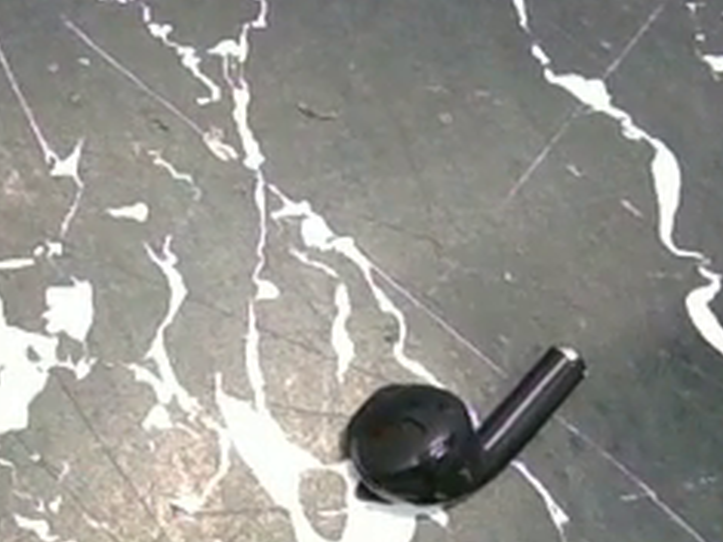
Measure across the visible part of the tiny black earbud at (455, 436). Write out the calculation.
Physical size ≈ 2.7 cm
Edges: (347, 461), (551, 415)
Size in the image = √((551 − 347)² + (461 − 415)²) = 209 px
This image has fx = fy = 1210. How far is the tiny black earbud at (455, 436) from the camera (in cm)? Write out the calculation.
Distance from the camera = focal length × physical size / size in the image = 1210 × 2.7 / 209 = 15.6 cm
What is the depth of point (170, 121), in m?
0.162
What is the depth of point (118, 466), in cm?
15.5
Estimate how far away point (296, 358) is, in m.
0.158
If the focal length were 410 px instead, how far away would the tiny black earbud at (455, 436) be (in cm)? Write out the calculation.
Distance from the camera = focal length × physical size / size in the image = 410 × 2.7 / 209 = 5.3 cm
